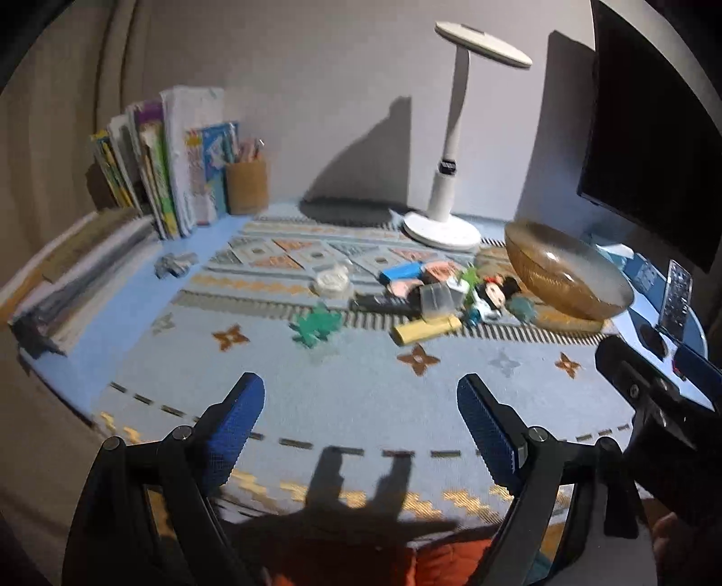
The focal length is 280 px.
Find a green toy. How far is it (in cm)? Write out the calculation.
Location: (312, 328)
Endpoints: (295, 341), (335, 313)
Apparent size = √((335 − 295)² + (341 − 313)²) = 49 px
Actual size ≈ 5.2 cm
Distance = focal length × actual size / apparent size = 280 × 5.2 / 49 = 29.7 cm
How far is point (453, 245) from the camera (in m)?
0.46
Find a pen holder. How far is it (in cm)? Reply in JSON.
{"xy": [247, 180], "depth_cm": 50.5}
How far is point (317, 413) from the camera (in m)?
0.22
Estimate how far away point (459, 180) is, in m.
0.54
